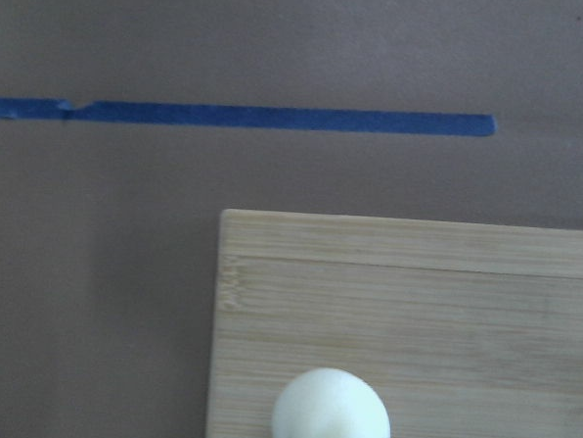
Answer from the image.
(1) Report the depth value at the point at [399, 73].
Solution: Around 0.210 meters
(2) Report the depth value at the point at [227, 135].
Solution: Around 0.210 meters
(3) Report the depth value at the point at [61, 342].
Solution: Around 0.207 meters
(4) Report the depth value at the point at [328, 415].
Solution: Around 0.144 meters
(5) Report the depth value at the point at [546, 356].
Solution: Around 0.181 meters
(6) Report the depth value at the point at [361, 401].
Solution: Around 0.150 meters
